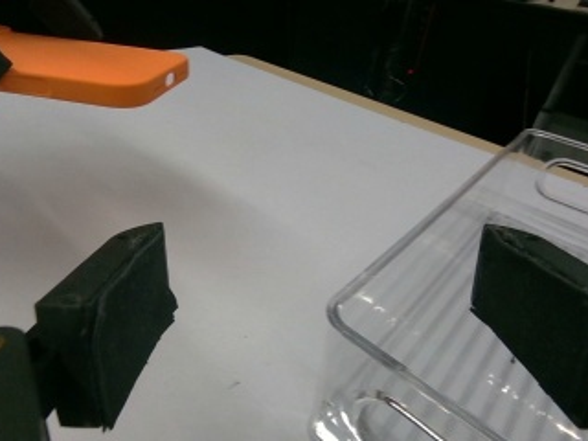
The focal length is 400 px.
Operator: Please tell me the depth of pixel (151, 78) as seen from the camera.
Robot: 183 mm
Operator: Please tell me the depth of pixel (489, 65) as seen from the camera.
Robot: 1576 mm
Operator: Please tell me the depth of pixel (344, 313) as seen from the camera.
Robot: 138 mm
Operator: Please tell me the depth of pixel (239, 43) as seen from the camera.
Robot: 1496 mm
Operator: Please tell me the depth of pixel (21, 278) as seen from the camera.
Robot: 222 mm
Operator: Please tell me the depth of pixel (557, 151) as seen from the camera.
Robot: 282 mm
